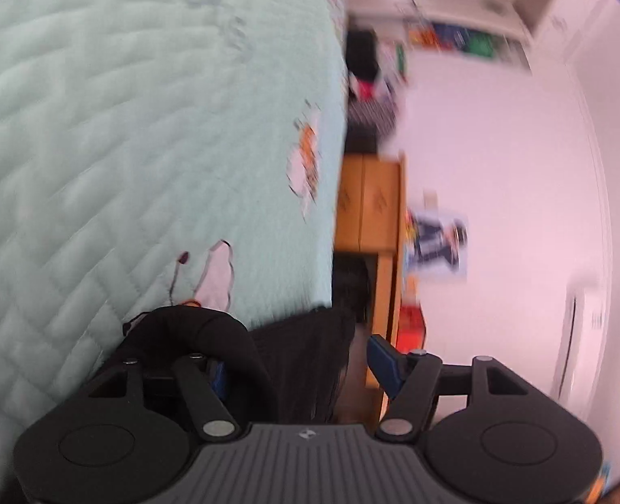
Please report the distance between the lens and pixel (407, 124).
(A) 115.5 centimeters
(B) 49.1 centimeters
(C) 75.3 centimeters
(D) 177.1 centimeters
(D) 177.1 centimeters
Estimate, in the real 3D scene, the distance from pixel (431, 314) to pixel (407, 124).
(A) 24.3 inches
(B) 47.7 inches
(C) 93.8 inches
(B) 47.7 inches
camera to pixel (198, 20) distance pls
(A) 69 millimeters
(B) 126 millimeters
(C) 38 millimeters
(B) 126 millimeters
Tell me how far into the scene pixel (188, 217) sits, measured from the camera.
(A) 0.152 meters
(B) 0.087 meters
(A) 0.152 meters
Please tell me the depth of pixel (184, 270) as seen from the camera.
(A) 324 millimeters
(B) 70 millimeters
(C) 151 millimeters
(C) 151 millimeters
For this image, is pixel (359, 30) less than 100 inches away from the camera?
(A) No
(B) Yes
(B) Yes
